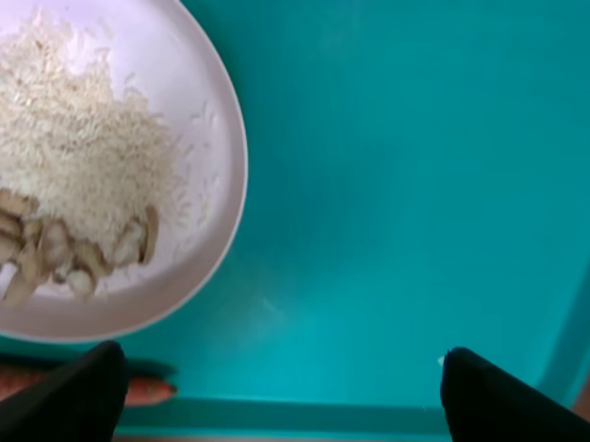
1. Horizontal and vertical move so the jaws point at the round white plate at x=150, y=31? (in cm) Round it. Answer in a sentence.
The sideways and vertical offset from the gripper's axis to the round white plate at x=150, y=31 is 6 cm left and 7 cm up.
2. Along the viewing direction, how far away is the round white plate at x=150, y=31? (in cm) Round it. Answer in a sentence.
The distance between the lens and the round white plate at x=150, y=31 is 17 cm.
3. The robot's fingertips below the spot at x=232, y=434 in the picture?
No.
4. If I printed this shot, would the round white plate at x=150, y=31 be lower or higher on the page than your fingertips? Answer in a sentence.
In the shot, the round white plate at x=150, y=31 appears higher than the fingertips.
